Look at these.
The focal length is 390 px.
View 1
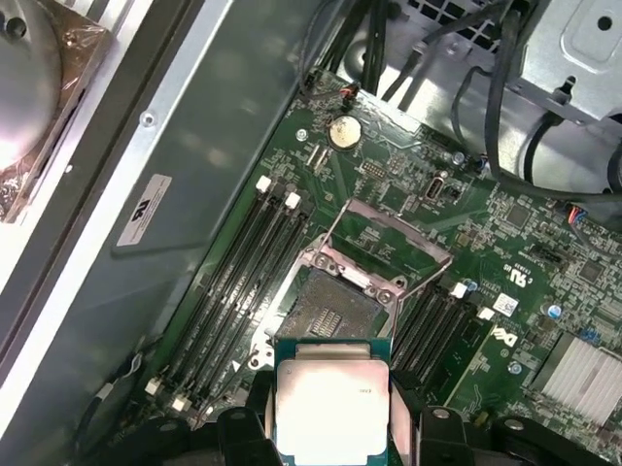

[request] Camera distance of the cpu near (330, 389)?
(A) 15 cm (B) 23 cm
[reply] (A)
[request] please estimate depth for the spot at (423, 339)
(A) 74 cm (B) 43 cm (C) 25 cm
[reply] (C)
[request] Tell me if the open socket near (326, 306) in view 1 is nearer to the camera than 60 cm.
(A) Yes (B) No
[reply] (A)
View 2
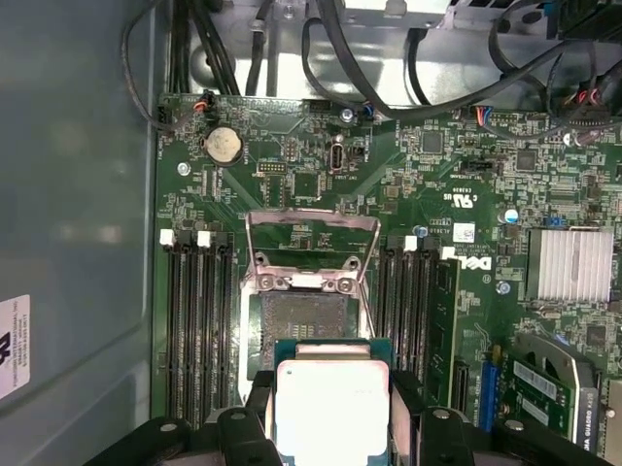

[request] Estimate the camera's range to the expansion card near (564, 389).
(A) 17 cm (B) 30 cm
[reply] (A)
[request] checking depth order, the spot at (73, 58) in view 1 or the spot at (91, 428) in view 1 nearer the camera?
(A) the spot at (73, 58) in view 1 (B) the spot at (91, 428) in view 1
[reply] (B)
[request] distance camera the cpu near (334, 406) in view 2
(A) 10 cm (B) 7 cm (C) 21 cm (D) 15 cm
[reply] (D)
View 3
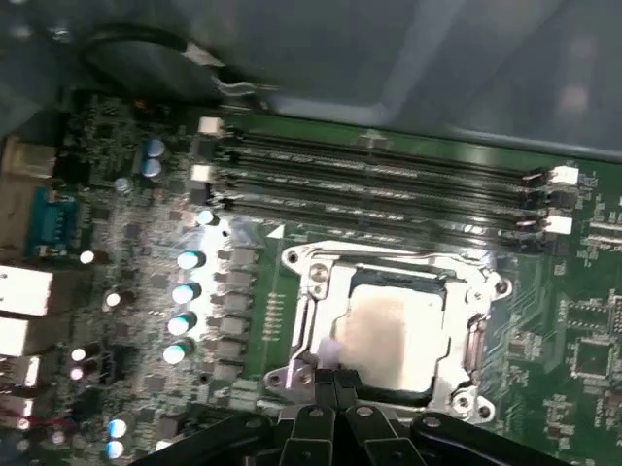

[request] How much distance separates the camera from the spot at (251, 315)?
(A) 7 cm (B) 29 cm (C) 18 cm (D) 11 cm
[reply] (C)
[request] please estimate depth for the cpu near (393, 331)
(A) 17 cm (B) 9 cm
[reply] (A)
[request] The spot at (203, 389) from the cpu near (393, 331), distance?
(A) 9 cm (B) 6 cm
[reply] (A)
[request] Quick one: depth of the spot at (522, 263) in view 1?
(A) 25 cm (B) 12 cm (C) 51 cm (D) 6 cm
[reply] (A)
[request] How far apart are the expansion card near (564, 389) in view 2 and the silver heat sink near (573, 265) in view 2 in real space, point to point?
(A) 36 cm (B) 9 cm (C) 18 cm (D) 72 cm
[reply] (B)
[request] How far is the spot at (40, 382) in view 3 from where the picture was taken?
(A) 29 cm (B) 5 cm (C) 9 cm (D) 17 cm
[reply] (D)
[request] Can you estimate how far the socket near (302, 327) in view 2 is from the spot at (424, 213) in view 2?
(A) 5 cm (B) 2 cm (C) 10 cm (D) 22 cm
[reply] (C)
